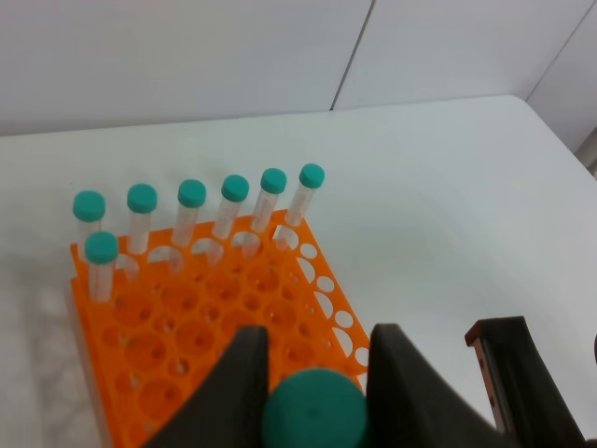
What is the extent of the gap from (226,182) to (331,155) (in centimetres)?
28.4

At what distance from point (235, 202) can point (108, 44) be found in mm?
223

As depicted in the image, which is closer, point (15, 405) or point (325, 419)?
point (325, 419)

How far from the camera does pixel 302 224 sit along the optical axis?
0.542 metres

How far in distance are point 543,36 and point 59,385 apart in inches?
31.54

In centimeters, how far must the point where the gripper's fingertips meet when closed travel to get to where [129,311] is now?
34.4

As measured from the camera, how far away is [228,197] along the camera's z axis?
454 mm

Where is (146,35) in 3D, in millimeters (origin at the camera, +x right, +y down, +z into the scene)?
(-152, -187, 556)

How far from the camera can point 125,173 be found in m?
0.587

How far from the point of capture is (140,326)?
1.414 feet

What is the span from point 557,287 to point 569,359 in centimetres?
10.2

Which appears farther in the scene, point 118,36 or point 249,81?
point 249,81

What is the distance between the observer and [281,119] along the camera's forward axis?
0.728 metres

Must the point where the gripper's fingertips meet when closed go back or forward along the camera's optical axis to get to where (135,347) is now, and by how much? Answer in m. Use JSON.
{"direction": "forward", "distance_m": 0.289}

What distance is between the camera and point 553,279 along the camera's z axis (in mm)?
693

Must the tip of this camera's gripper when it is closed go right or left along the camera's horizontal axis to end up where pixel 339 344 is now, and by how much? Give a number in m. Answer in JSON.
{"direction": "right", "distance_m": 0.028}

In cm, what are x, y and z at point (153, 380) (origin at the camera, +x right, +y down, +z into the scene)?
(-10.5, 10.7, 39.9)

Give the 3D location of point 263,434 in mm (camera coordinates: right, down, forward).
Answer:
(-8, 39, 109)

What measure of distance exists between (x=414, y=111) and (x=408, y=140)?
7.7cm

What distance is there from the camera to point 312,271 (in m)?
0.534

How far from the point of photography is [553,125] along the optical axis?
43.63 inches

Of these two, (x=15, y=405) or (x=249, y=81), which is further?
(x=249, y=81)

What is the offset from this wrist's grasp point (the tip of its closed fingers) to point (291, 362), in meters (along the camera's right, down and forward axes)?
(-0.013, 0.079, 0.335)

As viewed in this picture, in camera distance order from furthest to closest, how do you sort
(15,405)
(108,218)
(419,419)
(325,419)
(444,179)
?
1. (444,179)
2. (108,218)
3. (15,405)
4. (325,419)
5. (419,419)

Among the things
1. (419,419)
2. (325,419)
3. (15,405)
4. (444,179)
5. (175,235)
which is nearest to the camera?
(419,419)

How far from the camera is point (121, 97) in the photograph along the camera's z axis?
1.993ft

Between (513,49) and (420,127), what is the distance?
0.629 ft
